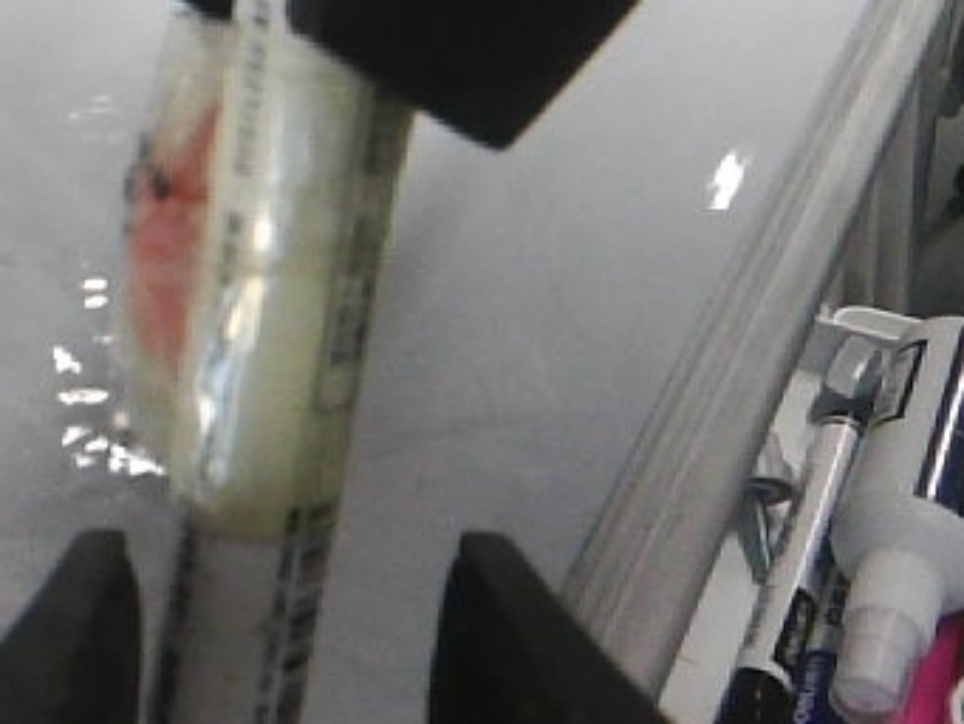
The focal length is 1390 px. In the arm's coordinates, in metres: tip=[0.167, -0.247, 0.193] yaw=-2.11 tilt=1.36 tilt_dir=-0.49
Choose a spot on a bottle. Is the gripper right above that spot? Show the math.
Bottle: at (937, 465)
Going straight down, the gripper lands at: (282, 631)
Error right in the picture ≈ 0.153 m
Error up in the picture ≈ 0.225 m
Picture right, in the arm's axes = (cos(yaw), sin(yaw)) = (cos(-2.11), sin(-2.11)) = (-0.513, -0.858)
Picture up, in the arm's axes = (-sin(yaw), cos(yaw)) = (0.858, -0.513)
Move = error right · picture right + error up · picture up = 0.153 · (-0.513, -0.858) + 0.225 · (0.858, -0.513) = (0.115, -0.247) m
Goal = tip + move = (0.167, -0.247) + (0.115, -0.247) = (0.282, -0.494) m
Length of the move = √(0.115² + (-0.247)²) = 0.272 m
Lined up (within 0.02 m)? 0.272 ≥ 0.02, so no
